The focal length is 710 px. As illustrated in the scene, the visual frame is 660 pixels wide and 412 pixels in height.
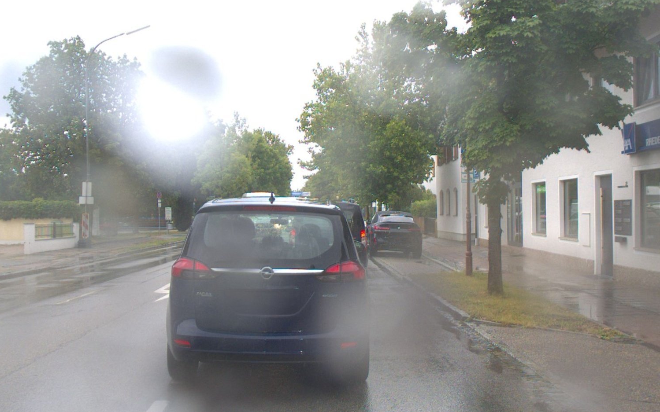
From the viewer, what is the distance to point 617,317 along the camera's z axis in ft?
34.3

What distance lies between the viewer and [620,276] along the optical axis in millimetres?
16238

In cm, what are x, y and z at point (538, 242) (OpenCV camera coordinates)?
(675, 113, 2304)

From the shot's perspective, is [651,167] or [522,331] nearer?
[522,331]

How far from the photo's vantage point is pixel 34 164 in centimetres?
4171

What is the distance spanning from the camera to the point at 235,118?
65.1 metres

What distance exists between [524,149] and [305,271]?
23.5 feet

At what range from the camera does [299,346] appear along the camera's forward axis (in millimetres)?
5623

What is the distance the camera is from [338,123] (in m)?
39.3

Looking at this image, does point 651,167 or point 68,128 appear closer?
point 651,167

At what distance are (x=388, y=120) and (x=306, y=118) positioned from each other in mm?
4434

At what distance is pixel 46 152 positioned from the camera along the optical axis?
37163 mm

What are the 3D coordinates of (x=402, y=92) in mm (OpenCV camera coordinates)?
(3831, -5756, 38011)

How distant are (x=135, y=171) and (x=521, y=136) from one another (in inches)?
1246

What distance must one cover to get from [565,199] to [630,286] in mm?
6247

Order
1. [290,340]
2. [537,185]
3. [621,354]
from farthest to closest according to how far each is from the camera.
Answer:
[537,185] → [621,354] → [290,340]

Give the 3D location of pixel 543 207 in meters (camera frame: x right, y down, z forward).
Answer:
(7.06, 0.06, 23.60)

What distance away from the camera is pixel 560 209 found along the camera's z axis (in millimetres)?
20780

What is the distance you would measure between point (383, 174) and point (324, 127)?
4119 millimetres

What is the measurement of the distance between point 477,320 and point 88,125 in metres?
36.5

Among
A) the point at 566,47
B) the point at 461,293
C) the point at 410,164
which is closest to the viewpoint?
the point at 566,47

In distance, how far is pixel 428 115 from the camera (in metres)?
39.0
